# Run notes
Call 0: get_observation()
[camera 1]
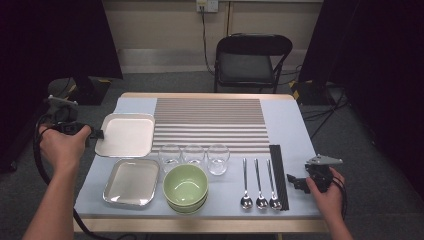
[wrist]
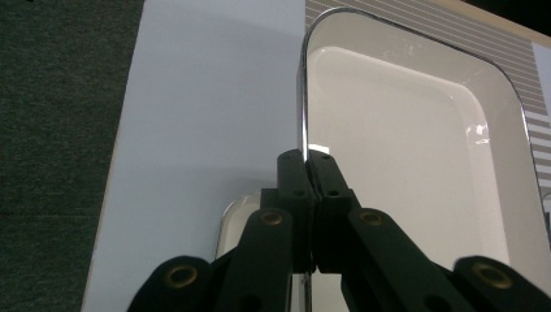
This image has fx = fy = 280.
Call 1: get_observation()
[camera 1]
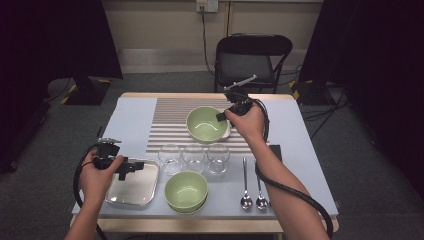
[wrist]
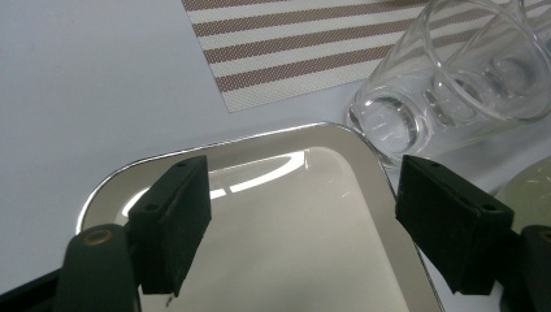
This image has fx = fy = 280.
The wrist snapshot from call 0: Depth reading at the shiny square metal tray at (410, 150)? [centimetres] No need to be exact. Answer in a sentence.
It's about 19 centimetres away.
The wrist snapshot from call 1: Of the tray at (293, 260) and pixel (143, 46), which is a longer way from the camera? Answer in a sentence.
I'd go with pixel (143, 46).
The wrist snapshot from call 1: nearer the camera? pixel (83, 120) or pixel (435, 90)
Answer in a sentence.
The nearer one is pixel (435, 90).
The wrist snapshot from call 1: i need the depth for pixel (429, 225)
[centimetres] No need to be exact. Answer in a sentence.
The camera is 8 centimetres from pixel (429, 225).
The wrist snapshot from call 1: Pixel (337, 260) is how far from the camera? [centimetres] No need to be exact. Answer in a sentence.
That's 16 centimetres.
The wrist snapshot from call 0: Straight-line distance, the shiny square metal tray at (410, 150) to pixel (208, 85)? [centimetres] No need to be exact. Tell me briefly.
Just about 20 centimetres.
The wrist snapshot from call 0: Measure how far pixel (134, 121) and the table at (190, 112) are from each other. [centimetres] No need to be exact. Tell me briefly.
roughly 5 centimetres
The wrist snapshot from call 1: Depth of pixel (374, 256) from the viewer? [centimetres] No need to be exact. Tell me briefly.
17 centimetres, roughly.
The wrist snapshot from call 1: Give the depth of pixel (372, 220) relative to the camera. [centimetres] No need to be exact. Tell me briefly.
Maybe 17 centimetres.
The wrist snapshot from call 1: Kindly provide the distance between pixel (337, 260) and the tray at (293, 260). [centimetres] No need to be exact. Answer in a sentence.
I get 3 centimetres.
